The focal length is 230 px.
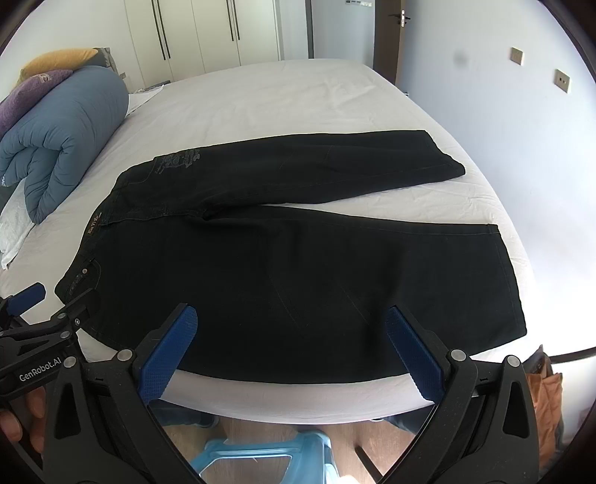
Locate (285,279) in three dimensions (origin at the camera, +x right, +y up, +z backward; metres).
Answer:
(-0.011, -0.035, -0.252)

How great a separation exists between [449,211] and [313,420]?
338 millimetres

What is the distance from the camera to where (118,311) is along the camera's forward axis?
9.29 inches

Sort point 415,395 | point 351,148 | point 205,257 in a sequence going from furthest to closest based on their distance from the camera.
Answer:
point 351,148
point 205,257
point 415,395

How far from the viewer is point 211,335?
0.219 m

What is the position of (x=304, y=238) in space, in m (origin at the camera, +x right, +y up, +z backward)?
(0.011, 0.012, -0.280)

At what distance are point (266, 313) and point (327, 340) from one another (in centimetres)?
6.8

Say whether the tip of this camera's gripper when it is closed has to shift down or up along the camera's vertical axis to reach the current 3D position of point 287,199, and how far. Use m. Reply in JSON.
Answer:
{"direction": "up", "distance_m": 0.104}

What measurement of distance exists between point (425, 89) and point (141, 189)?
89.71 inches

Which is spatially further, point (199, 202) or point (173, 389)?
point (199, 202)

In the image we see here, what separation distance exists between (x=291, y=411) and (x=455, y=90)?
2001mm

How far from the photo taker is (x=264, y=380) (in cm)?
19.6

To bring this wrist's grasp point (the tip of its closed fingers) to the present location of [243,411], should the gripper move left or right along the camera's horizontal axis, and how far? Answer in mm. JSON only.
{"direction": "left", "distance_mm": 55}

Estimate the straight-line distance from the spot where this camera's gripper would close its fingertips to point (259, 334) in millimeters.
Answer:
109

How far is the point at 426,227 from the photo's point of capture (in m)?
0.278

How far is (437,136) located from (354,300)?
1.566ft

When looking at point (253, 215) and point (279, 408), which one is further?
point (253, 215)

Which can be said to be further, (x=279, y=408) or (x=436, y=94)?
(x=436, y=94)

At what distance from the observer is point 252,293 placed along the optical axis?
24.5 cm

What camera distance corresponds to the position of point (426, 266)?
24.7cm

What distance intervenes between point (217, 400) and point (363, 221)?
0.905ft

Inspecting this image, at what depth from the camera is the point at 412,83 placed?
1.639 m

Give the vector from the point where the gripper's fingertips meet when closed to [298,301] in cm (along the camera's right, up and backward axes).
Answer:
(0.2, -2.0, -10.7)

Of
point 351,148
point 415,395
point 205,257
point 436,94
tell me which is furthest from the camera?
point 436,94

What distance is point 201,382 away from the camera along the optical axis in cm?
19.8

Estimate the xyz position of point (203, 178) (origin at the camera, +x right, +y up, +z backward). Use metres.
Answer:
(-0.162, 0.122, -0.371)

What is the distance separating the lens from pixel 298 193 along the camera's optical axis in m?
0.325
